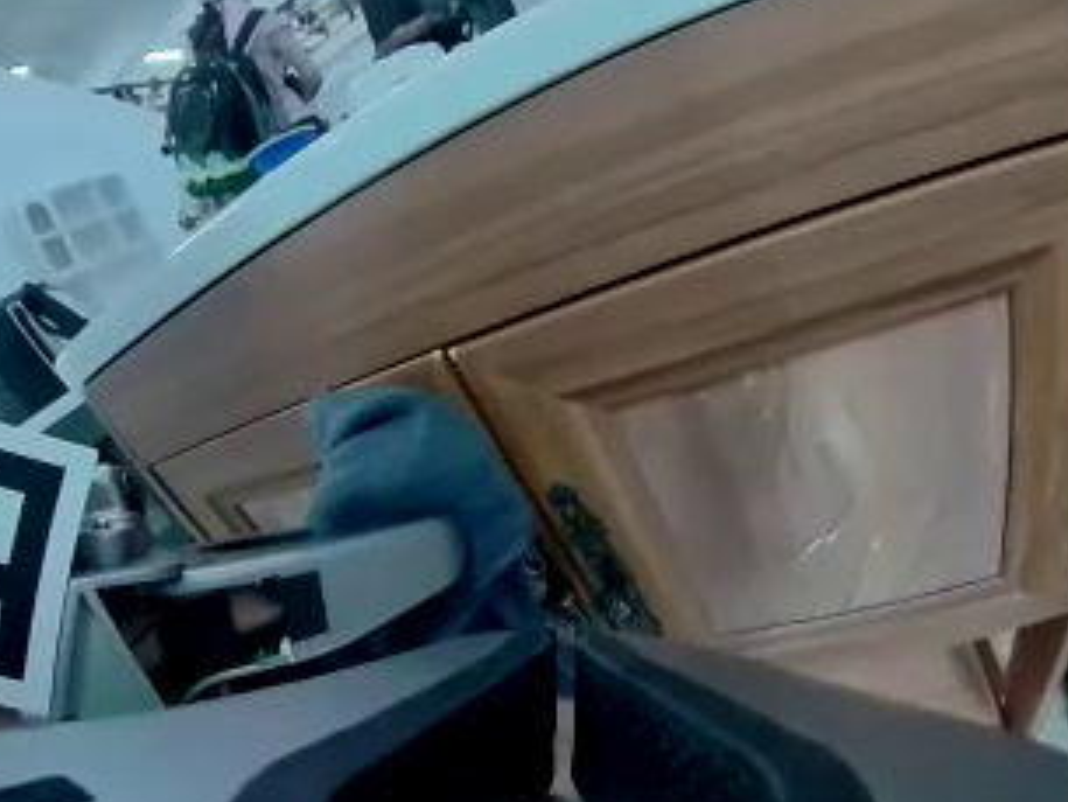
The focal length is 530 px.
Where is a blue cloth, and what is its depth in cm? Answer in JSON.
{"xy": [400, 460], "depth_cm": 18.9}
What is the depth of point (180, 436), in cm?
28.9
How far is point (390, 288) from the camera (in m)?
0.210
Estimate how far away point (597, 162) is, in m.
0.171
